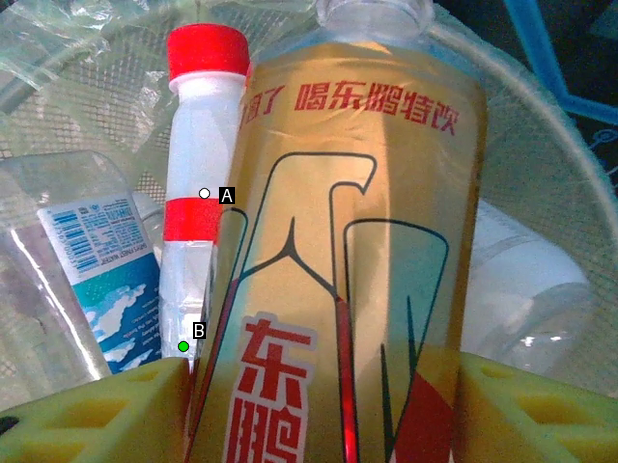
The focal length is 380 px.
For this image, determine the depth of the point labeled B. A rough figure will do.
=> It's about 13 cm away.
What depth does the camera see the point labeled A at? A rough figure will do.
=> It's about 13 cm away.
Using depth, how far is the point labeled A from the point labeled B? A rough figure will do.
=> About 5 cm.
